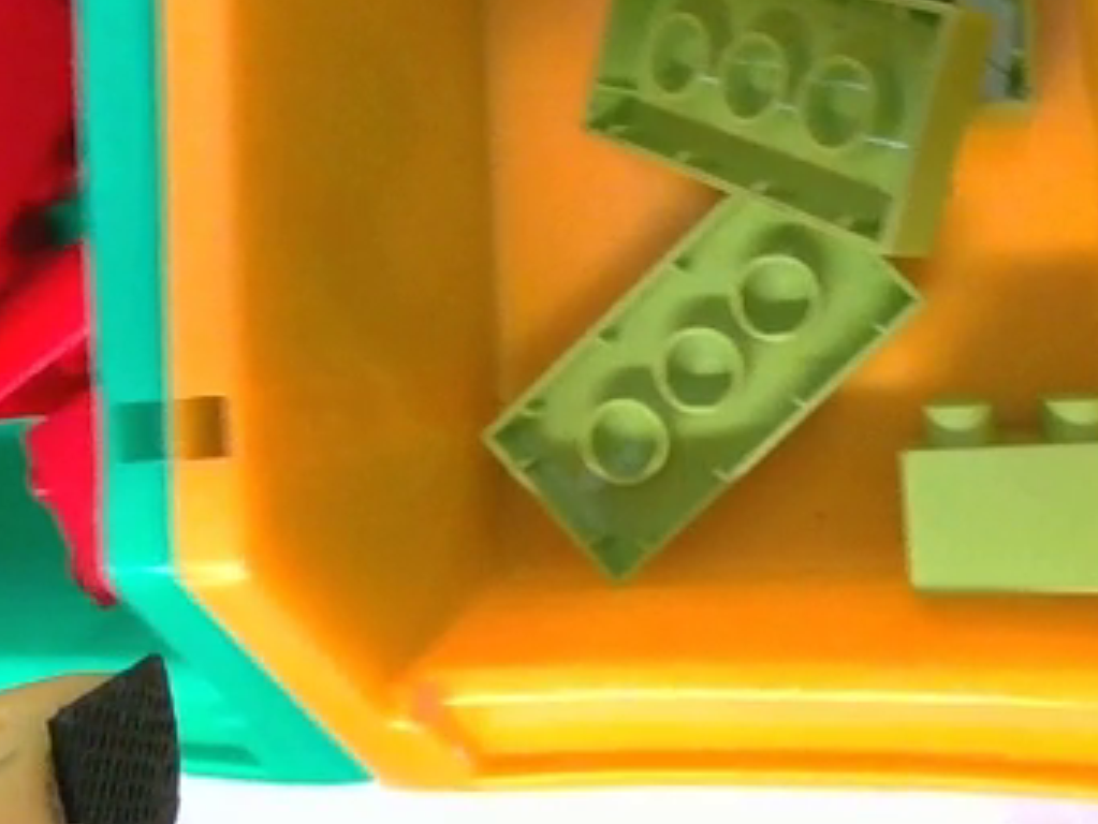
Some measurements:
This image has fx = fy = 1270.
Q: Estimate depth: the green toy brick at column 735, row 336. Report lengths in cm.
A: In this image, the depth of the green toy brick at column 735, row 336 is roughly 19.4 cm.
